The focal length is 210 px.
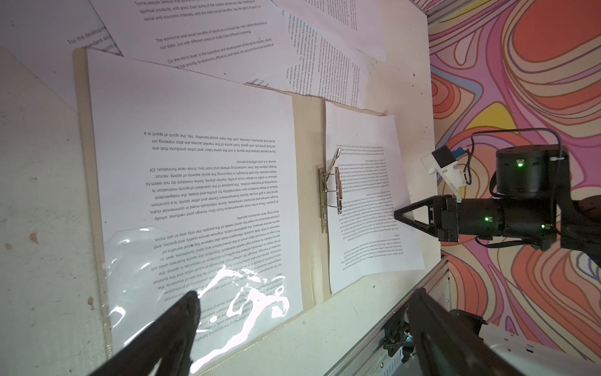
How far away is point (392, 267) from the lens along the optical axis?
1.591 feet

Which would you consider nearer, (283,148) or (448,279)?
(283,148)

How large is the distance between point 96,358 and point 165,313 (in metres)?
0.184

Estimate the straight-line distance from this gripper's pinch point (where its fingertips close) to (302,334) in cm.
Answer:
27.7

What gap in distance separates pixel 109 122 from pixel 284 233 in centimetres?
21.8

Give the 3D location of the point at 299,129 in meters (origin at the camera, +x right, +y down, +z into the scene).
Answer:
(-0.003, -0.079, 0.318)

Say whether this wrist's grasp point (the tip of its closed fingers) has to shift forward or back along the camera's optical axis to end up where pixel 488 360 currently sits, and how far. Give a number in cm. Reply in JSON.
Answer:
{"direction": "back", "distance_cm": 3.5}

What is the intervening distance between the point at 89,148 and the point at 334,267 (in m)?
0.343

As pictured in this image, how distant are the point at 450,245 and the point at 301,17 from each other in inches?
29.98

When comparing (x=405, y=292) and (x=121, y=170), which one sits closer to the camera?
(x=121, y=170)

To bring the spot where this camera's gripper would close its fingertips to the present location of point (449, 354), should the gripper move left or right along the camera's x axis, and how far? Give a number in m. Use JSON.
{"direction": "right", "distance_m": 0.047}

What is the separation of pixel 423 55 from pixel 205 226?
715mm

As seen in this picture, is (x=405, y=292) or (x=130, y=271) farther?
(x=405, y=292)

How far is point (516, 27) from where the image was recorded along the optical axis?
0.538 meters

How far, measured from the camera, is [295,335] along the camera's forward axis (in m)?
0.312

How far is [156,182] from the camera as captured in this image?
0.207 m

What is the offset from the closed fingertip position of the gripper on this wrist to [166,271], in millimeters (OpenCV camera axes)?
(-135, 31, 118)

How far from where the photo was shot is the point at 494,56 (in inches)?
22.65

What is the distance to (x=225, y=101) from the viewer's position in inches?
9.85

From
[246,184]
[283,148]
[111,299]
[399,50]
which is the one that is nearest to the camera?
[111,299]

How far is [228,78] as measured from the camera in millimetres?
253

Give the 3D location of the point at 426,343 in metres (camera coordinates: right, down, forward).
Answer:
(0.047, 0.056, 0.079)

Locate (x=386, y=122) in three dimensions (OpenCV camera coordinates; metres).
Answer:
(0.194, -0.132, 0.476)

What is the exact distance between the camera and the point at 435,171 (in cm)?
37.4

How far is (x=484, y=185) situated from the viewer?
0.619 m

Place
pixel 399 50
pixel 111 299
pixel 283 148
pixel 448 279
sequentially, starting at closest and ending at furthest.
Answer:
pixel 111 299
pixel 283 148
pixel 399 50
pixel 448 279

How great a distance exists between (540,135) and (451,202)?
0.429m
